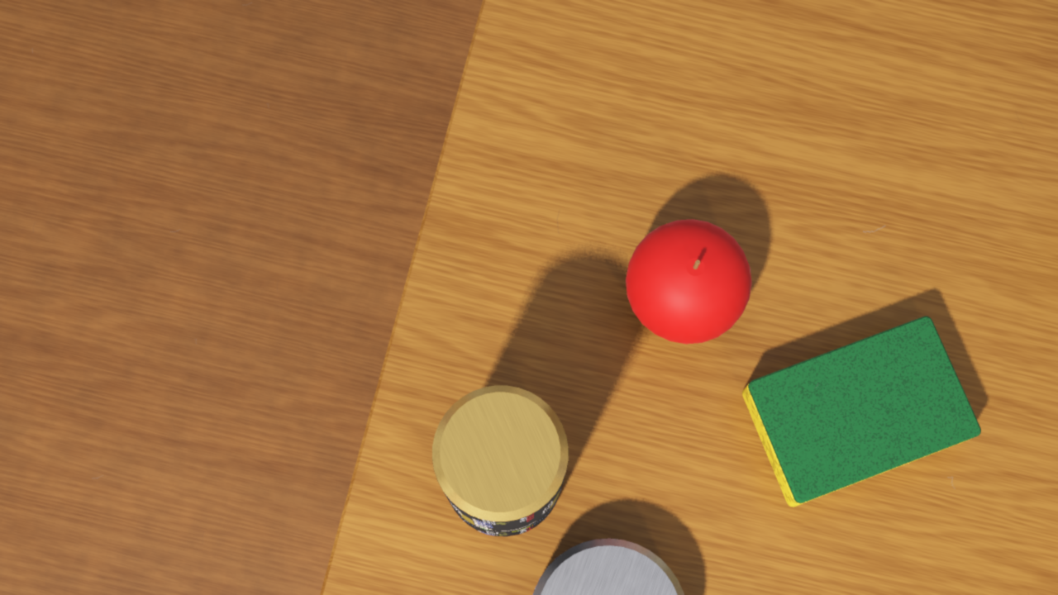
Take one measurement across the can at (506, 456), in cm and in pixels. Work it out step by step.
Physical span ≈ 6.5 cm
Opposite edges: (444, 493), (562, 425)
Span in the image = √((562 − 444)² + (493 − 425)²) = 136 px
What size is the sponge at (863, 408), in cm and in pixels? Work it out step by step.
Physical span ≈ 11.4 cm
Opposite edges: (764, 447), (955, 373)
Span in the image = √((955 − 764)² + (447 − 373)²) = 205 px
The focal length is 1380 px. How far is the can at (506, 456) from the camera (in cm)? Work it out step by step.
Distance from the camera = focal length × physical span ÷ span in the image = 1380 × 6.5 ÷ 136 = 66.0 cm
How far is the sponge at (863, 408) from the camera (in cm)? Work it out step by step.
Distance from the camera = focal length × physical span ÷ span in the image = 1380 × 11.4 ÷ 205 = 76.7 cm
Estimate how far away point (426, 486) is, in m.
0.78
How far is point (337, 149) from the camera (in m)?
1.71
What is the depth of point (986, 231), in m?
0.82
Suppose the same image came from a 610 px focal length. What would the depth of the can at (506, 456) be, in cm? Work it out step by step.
Distance from the camera = focal length × physical span ÷ span in the image = 610 × 6.5 ÷ 136 = 29.2 cm
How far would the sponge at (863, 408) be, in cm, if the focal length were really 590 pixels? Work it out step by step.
Distance from the camera = focal length × physical span ÷ span in the image = 590 × 11.4 ÷ 205 = 32.8 cm
